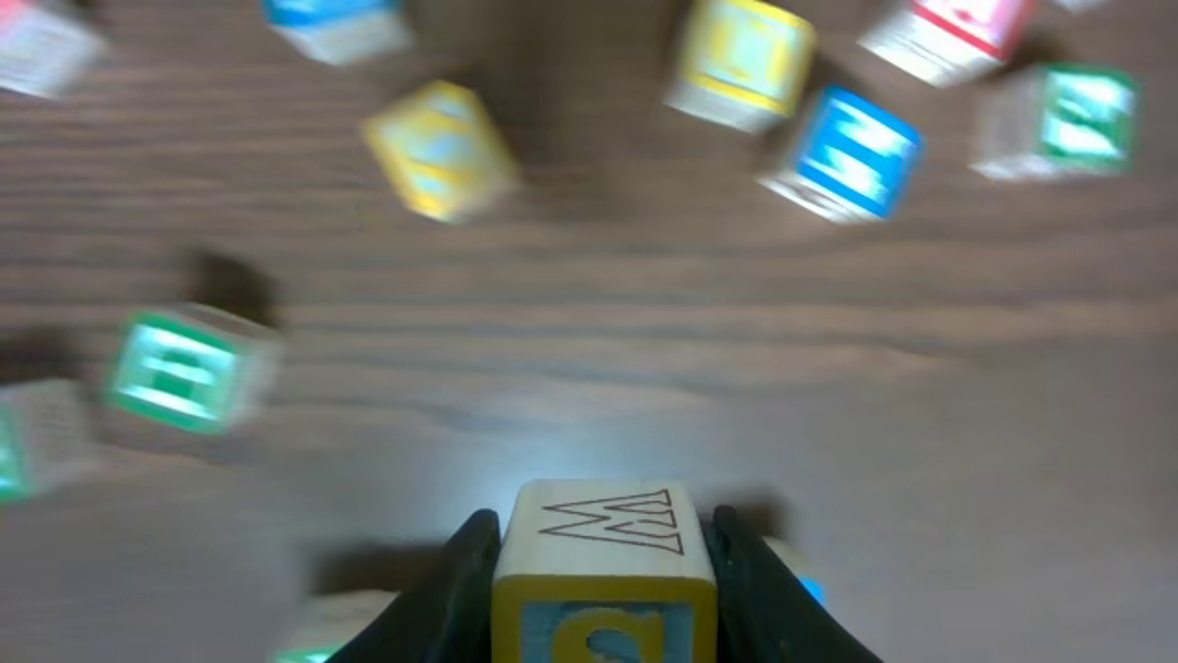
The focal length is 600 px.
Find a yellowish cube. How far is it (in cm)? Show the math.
Pixel: (435, 140)
Opposite edges: (393, 182), (492, 125)
Apparent size = √((492 − 393)² + (182 − 125)²) = 114 px
True size ≈ 3.4 cm
Distance from the camera = focal length × true size / apparent size = 600 × 3.4 / 114 = 17.9 cm
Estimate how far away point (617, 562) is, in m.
0.076
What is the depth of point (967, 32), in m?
0.188
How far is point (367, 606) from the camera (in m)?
0.211
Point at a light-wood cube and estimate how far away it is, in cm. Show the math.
Pixel: (46, 435)
Opposite edges: (49, 380), (49, 490)
Apparent size = 490 − 380 = 110 px
True size ≈ 3.6 cm
Distance from the camera = focal length × true size / apparent size = 600 × 3.6 / 110 = 19.6 cm
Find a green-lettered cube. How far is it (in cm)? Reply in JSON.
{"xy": [1057, 113], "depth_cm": 19.4}
